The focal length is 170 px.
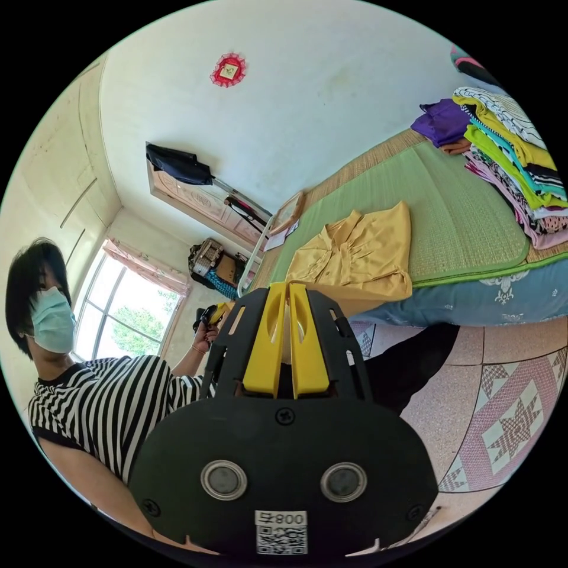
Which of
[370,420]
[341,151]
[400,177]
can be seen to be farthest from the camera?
[341,151]

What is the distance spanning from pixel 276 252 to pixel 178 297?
2720 millimetres

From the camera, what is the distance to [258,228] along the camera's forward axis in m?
1.805

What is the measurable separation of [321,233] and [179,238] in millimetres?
3242

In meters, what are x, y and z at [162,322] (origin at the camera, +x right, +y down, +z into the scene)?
(-2.540, 0.705, 2.805)

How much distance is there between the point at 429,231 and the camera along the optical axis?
1.168ft

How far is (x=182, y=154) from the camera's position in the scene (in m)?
1.098

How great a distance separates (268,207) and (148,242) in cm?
273.8

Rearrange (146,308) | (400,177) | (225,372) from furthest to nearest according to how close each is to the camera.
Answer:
(146,308) → (400,177) → (225,372)

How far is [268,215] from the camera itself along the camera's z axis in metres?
1.727

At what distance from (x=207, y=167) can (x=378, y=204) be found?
1.584 meters

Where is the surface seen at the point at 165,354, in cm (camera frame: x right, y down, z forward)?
(-249.7, 137.4, 274.8)

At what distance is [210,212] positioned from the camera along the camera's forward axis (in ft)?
6.841

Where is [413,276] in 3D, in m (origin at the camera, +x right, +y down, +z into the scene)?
(0.327, -0.031, 0.353)

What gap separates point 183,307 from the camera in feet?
9.750

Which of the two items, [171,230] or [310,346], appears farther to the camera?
[171,230]

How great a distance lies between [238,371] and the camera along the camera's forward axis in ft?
0.204

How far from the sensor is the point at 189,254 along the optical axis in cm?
301.4

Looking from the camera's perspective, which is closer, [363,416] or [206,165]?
[363,416]

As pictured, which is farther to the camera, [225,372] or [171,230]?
[171,230]

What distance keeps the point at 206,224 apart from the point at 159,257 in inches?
55.14

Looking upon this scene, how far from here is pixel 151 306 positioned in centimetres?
267.5

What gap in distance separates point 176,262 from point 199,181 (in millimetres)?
2144
